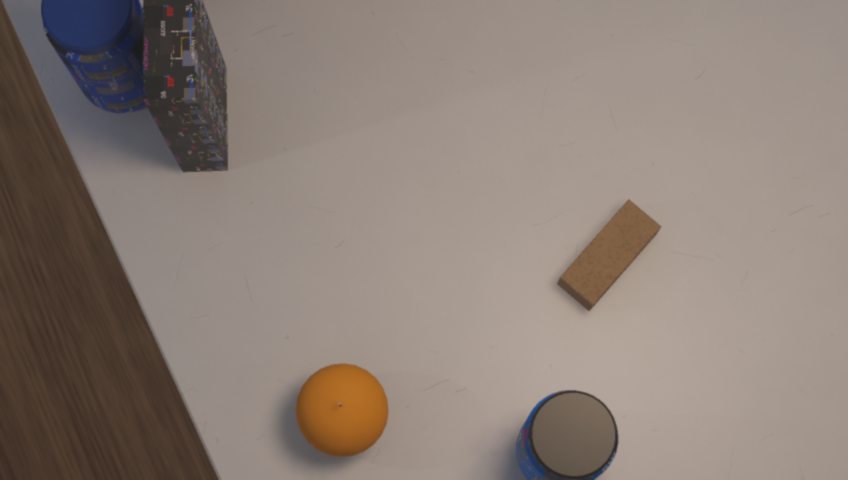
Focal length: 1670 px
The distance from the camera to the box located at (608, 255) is 1.27 m.
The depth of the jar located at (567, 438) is 1.14 m.
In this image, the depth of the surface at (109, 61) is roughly 1.20 m.
